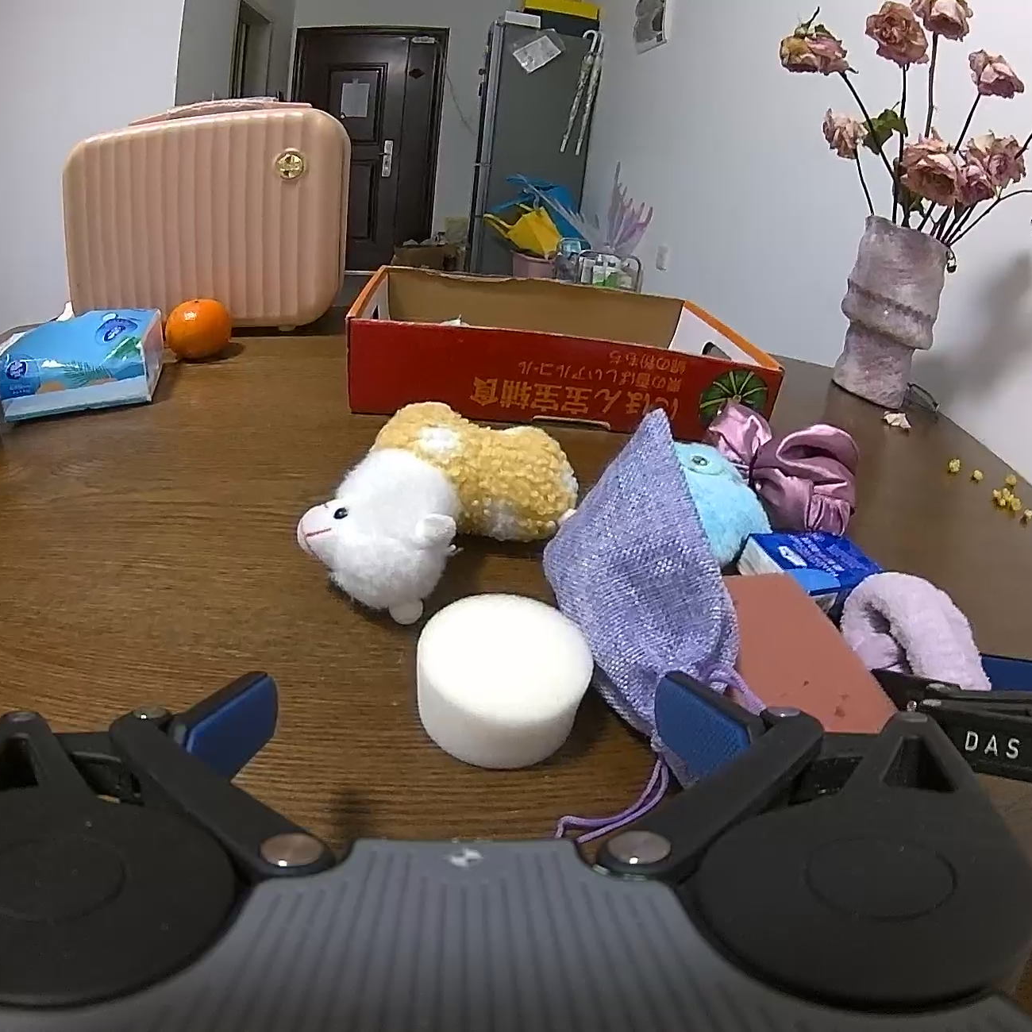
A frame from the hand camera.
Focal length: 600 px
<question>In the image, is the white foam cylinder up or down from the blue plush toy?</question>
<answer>Down</answer>
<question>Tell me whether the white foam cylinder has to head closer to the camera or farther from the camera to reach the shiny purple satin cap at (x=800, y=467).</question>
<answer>Farther</answer>
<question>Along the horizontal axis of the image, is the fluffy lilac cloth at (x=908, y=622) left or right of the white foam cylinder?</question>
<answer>Right</answer>
